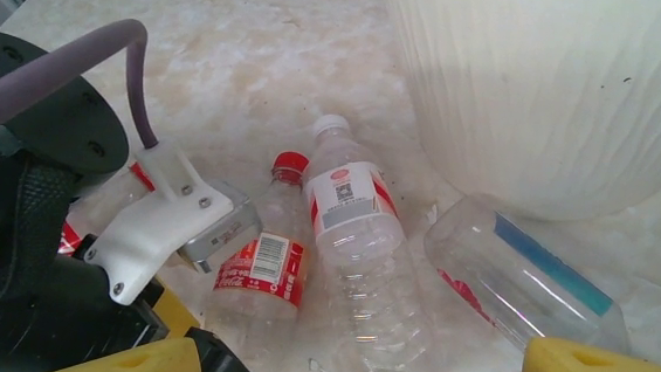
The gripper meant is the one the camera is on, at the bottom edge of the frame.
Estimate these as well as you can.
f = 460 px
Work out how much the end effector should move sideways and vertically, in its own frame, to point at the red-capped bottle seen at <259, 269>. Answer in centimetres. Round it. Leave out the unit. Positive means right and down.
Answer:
(-7, 11)
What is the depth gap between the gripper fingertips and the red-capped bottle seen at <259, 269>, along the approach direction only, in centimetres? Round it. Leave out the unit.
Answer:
19
